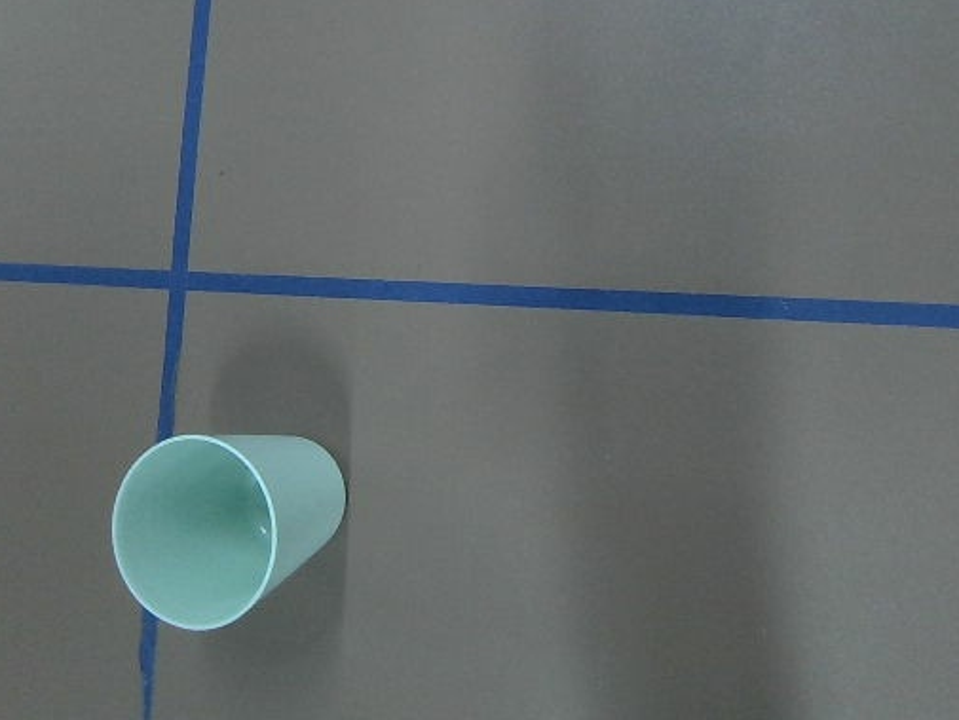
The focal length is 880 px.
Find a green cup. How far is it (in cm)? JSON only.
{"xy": [219, 515], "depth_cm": 42.6}
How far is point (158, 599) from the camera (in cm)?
37.0
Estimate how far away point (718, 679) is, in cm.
39.0
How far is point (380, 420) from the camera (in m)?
0.434
